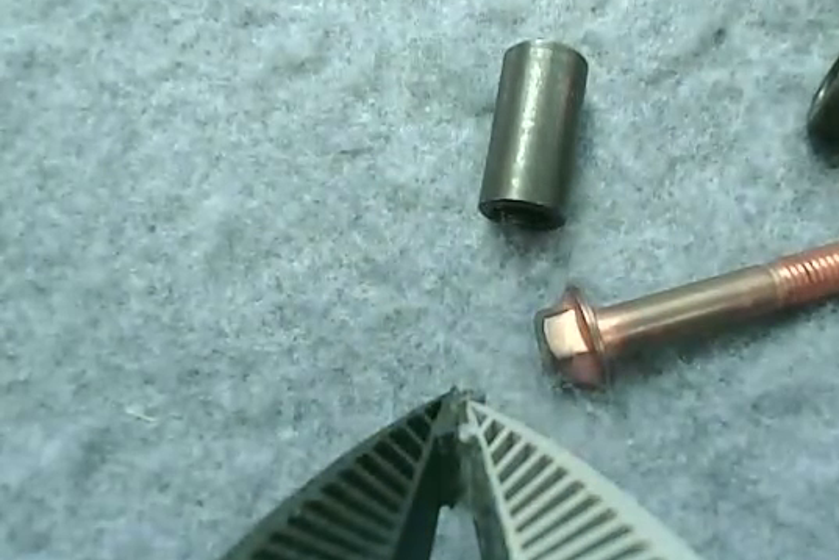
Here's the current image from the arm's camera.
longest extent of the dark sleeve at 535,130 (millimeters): 36
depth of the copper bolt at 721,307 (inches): 5.2
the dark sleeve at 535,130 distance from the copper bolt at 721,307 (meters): 0.049
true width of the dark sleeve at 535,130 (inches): 0.7
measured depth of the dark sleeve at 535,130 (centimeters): 13.6
